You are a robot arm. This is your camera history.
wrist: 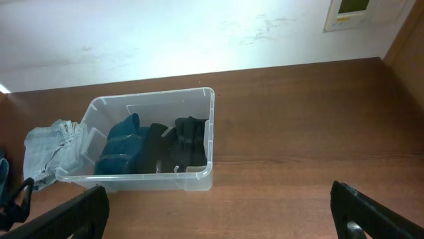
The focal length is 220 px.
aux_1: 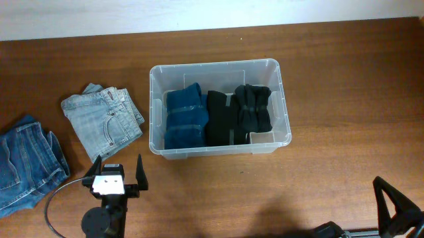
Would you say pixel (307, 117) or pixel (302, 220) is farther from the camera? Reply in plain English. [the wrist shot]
I think pixel (307, 117).
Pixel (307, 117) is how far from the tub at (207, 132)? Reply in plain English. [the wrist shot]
The distance is about 0.340 meters.
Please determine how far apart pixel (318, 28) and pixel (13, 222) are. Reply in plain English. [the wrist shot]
Looks like 0.973 meters.
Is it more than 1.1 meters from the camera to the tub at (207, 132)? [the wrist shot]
No.
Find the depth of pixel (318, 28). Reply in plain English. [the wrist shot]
Looks like 0.728 meters.
